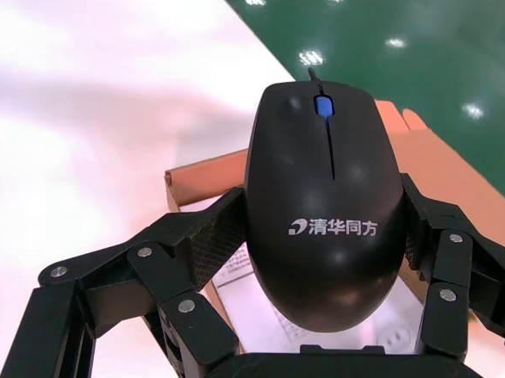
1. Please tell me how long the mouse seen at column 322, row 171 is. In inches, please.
3.8 inches
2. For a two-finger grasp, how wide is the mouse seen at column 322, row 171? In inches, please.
2.2 inches
